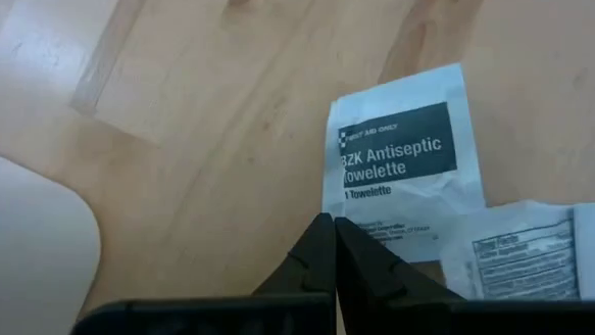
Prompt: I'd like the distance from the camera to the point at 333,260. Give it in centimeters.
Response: 7.4cm

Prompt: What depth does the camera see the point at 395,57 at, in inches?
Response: 4.5in

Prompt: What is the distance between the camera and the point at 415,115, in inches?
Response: 4.1in

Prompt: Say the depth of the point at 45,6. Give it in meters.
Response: 0.138m

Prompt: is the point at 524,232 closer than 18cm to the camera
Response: yes

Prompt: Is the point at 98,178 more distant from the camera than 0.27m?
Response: no

